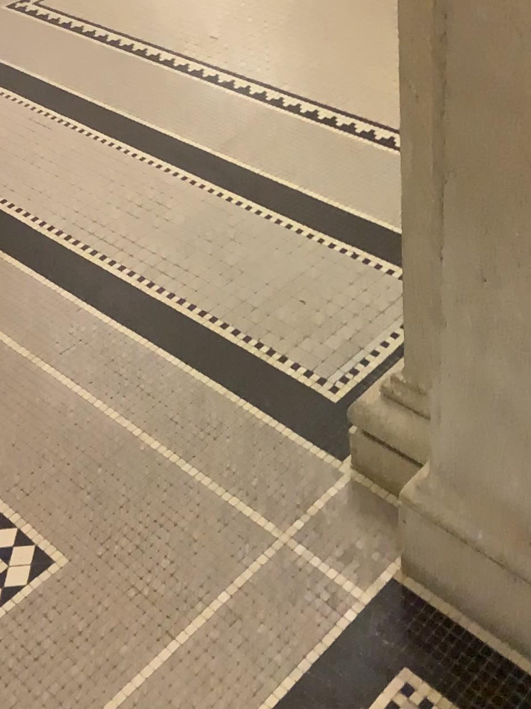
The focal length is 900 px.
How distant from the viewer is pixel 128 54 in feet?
11.4

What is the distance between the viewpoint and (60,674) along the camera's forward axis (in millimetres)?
1574

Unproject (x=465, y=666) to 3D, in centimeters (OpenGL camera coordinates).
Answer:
(33, -51, -148)

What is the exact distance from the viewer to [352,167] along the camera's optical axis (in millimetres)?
2661

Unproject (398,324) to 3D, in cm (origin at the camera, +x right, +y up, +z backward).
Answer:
(31, 7, -206)

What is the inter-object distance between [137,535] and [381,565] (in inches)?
18.8

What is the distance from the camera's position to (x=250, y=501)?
1.80m

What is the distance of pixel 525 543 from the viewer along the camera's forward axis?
1365 millimetres

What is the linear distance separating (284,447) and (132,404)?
1.24ft

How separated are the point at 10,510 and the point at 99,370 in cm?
41

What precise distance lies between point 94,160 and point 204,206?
50 centimetres

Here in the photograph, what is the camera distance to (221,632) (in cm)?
160

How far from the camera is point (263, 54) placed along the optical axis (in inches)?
131

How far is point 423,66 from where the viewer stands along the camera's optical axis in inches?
44.0

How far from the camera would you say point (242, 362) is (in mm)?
2098

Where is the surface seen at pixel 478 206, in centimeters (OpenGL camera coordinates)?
(25, 18, -105)

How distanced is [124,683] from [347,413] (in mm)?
685
